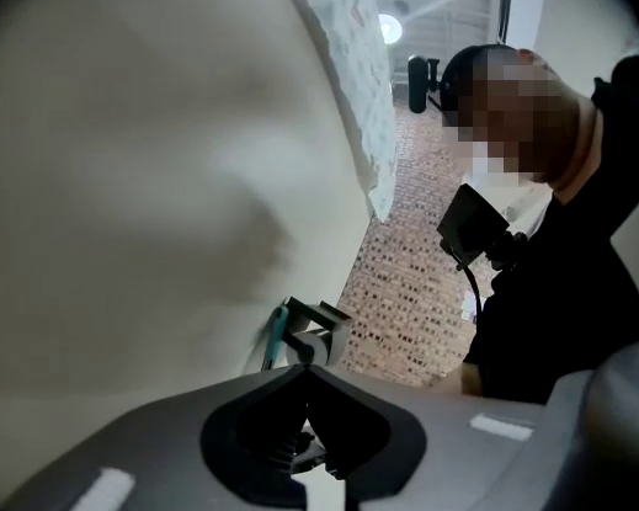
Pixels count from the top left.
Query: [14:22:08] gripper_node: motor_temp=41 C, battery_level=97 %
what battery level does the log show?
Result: 97 %
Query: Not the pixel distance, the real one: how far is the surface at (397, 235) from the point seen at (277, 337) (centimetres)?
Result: 224
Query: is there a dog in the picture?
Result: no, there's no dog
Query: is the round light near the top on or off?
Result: the round light is on.
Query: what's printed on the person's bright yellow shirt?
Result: the shirt isn't yellow, it's black
